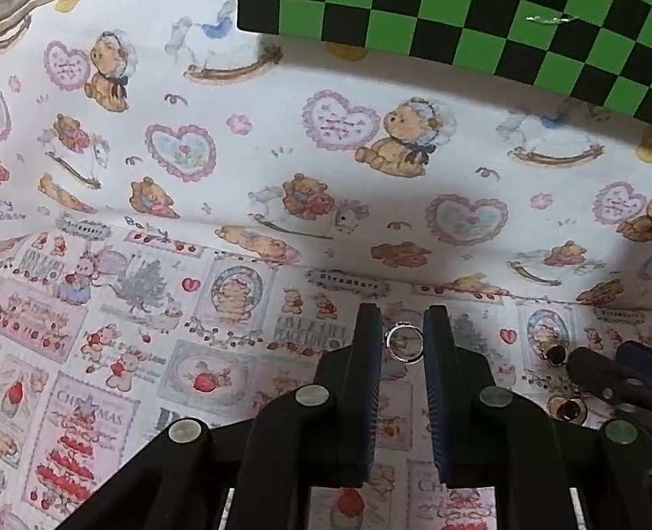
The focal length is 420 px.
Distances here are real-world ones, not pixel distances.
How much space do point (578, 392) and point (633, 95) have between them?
159 millimetres

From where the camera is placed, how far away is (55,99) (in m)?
0.160

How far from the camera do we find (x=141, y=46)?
0.446 feet

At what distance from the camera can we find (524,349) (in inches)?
8.00

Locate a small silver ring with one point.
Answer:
(404, 343)

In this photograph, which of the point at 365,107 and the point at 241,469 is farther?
the point at 365,107

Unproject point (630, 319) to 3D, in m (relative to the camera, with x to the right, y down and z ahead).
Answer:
(0.192, 0.042, 0.212)

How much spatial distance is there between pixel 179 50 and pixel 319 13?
0.066m

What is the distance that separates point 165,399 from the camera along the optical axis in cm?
17.2

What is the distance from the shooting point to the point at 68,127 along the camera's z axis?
0.173 metres

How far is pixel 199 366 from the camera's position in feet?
0.611

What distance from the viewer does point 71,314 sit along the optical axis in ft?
0.648

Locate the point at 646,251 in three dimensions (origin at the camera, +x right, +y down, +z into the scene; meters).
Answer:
(0.170, -0.002, 0.174)

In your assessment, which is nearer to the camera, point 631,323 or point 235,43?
point 235,43

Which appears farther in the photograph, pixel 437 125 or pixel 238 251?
pixel 238 251

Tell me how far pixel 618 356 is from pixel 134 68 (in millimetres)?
273

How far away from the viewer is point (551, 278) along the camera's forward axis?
0.206 metres
